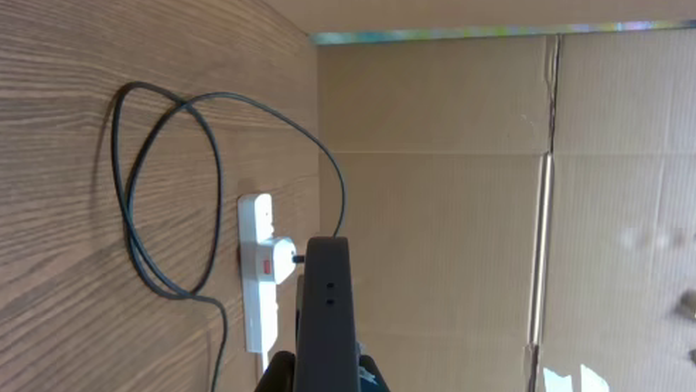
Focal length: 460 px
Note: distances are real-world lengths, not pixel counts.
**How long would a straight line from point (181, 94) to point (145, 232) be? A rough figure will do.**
Estimated: 5 inches.

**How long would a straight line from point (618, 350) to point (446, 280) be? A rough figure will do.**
Estimated: 14 inches.

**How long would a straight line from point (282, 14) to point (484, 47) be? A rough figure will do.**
Estimated: 15 inches.

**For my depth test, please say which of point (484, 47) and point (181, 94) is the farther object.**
It's point (484, 47).

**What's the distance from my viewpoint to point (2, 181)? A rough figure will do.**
About 10 inches.

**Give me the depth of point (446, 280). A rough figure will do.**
37 inches or so.

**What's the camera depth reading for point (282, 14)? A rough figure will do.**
28 inches from the camera.

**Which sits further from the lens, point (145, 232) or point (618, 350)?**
Point (618, 350) is more distant.

